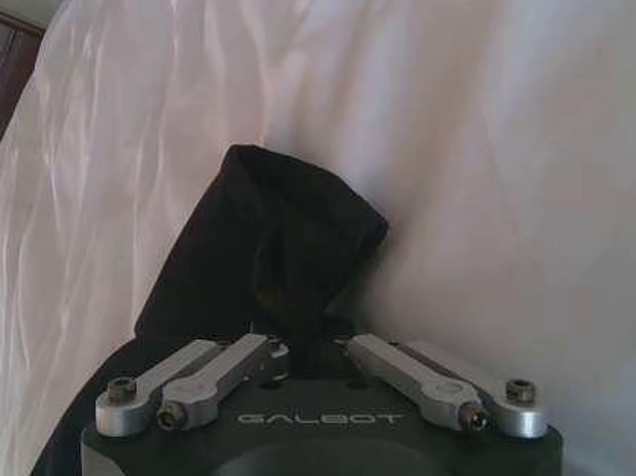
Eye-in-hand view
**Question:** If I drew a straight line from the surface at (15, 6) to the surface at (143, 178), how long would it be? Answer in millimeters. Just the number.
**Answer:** 3196

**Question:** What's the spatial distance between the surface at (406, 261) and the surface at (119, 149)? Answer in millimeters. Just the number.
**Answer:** 349

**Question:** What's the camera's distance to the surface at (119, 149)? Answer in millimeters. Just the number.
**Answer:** 474

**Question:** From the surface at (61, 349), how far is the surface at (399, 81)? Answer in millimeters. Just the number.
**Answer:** 328

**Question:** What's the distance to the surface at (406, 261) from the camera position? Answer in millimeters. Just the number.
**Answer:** 193

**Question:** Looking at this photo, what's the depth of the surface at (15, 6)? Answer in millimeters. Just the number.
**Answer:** 2964

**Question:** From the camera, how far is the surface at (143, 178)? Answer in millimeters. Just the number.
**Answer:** 400

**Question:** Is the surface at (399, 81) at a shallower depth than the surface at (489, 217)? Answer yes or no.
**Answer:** No

